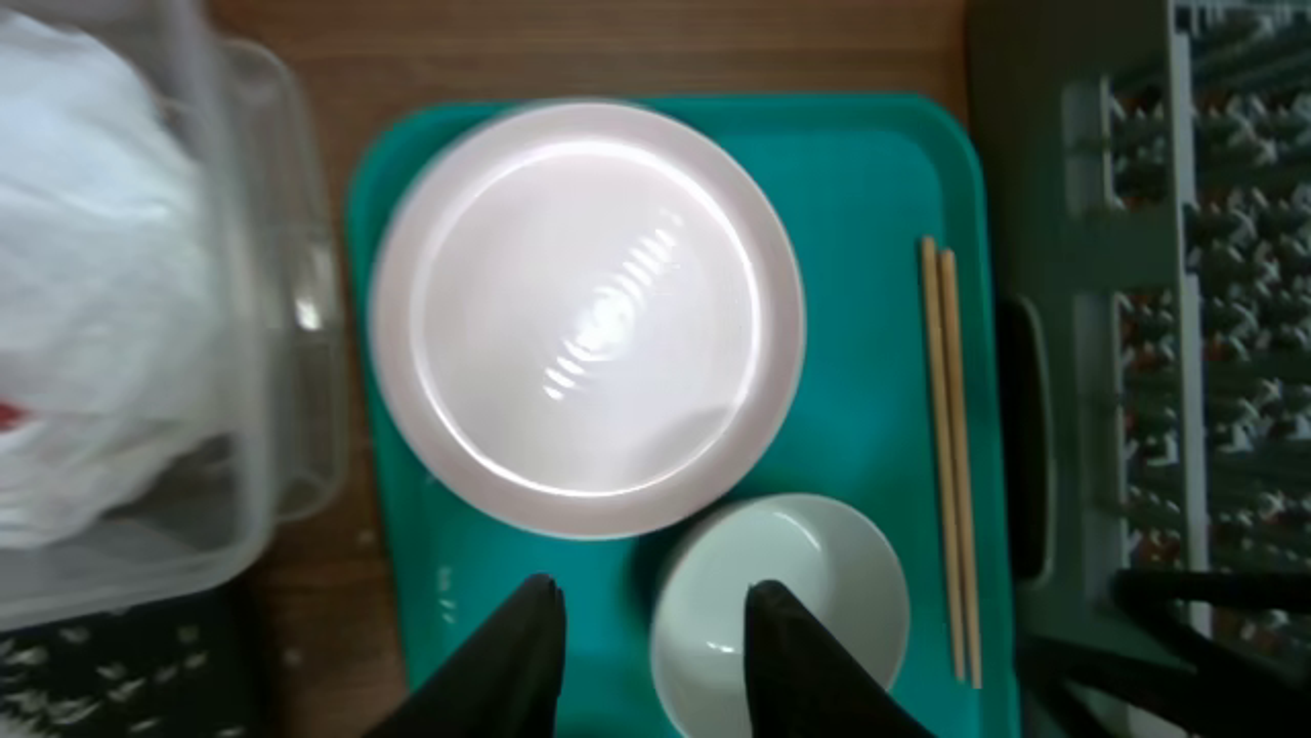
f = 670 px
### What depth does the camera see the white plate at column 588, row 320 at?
30 cm.

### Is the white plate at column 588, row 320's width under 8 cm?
No.

